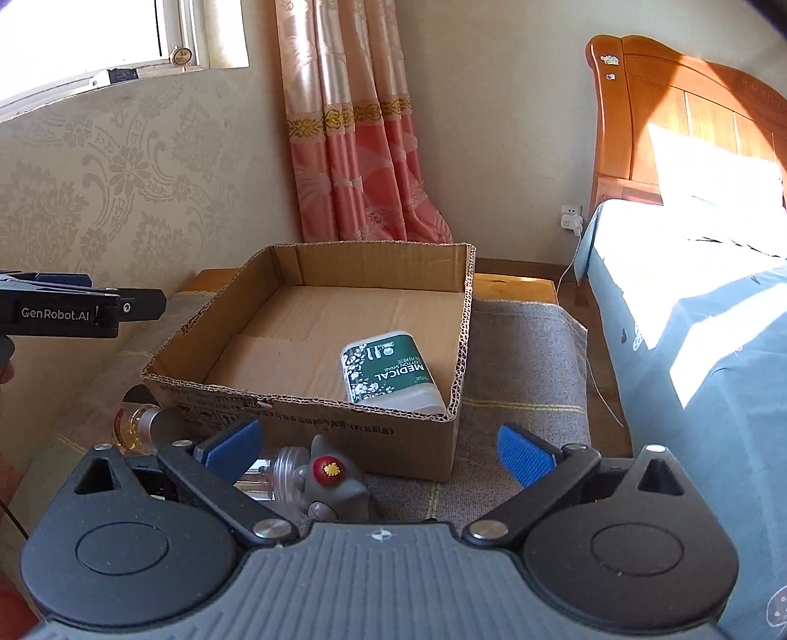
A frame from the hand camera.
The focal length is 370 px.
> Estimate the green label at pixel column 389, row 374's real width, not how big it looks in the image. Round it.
6 cm
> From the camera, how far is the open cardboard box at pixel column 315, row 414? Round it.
23 cm
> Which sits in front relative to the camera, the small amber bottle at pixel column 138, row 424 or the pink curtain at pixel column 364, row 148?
the small amber bottle
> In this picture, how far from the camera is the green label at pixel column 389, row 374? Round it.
27 cm
